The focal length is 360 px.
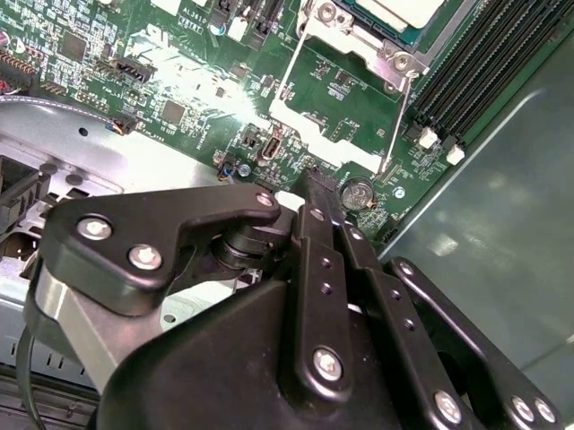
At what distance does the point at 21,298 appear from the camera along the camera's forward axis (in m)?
0.175

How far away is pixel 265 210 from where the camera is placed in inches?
4.33

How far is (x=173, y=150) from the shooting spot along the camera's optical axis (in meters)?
0.217

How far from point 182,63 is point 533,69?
188mm

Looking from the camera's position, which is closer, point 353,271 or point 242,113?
point 353,271

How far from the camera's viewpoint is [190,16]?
0.176 metres

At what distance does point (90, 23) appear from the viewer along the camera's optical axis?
0.178 metres

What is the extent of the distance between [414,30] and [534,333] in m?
0.145

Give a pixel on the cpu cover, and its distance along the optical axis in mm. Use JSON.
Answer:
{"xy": [360, 41], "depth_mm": 177}

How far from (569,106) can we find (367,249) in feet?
0.429

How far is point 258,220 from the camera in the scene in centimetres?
10.8

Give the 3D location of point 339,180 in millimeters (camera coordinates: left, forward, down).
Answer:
(-34, 227, -21)

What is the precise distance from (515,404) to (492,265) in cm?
9.9

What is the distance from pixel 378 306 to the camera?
9.0 cm

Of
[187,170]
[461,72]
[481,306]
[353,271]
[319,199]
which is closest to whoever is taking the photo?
[353,271]

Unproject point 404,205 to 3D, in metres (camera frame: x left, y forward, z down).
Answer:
(-0.079, 0.237, -0.005)

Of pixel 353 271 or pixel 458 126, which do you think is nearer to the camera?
pixel 353 271

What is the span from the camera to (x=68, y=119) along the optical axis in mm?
220
